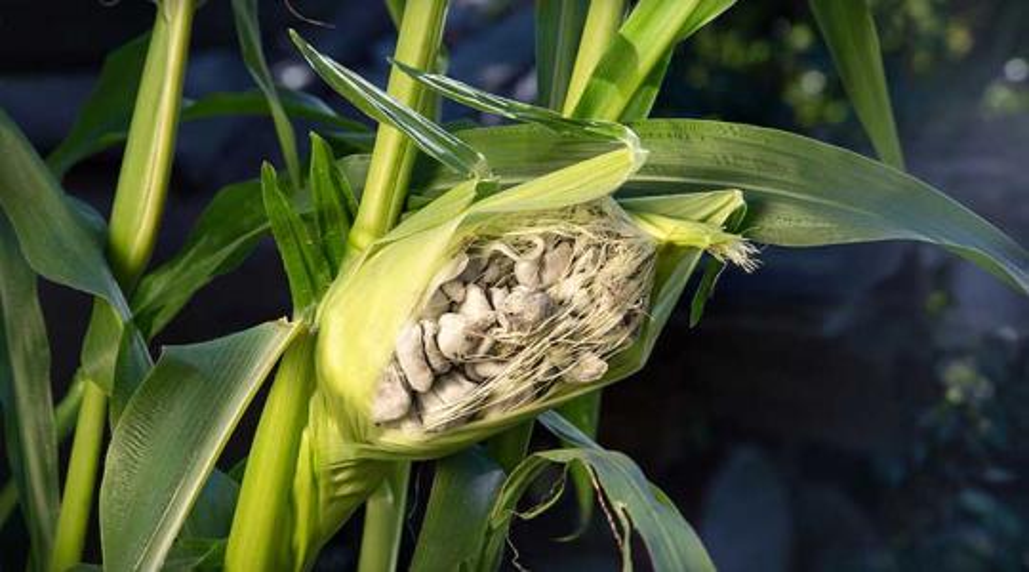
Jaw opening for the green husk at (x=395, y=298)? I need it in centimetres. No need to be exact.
9 cm.

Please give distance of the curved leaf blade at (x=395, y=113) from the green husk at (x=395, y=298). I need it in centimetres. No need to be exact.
7 cm.

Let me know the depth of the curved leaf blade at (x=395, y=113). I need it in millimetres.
842 mm.

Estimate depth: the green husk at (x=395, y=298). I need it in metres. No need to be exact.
0.83 m.

